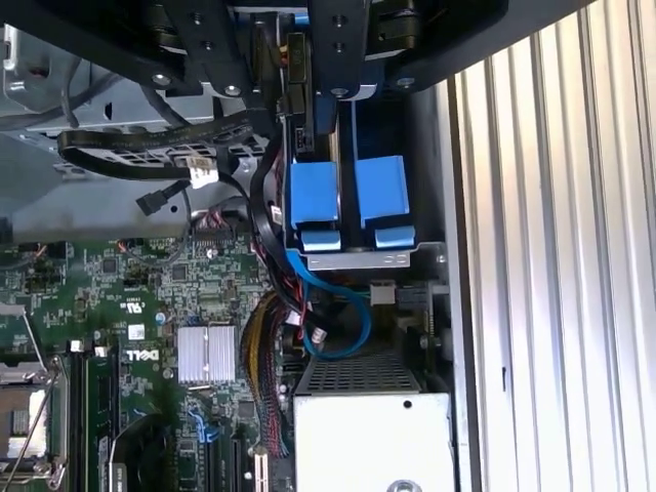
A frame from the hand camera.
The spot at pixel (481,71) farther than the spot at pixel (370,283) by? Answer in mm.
Around 99 millimeters deeper.
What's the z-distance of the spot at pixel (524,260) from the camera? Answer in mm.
The spot at pixel (524,260) sits about 321 millimeters away.
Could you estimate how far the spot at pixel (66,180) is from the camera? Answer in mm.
Approximately 343 millimeters.
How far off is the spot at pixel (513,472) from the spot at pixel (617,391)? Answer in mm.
They're about 102 millimeters apart.
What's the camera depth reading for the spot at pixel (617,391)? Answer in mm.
Roughly 309 millimeters from the viewpoint.
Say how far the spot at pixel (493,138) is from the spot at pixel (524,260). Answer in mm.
approx 101 millimeters
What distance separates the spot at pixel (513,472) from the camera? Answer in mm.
It's 311 millimeters away.
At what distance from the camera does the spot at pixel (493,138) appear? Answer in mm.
329 millimeters.
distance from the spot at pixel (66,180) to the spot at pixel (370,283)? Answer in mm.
Best guess: 282 millimeters.
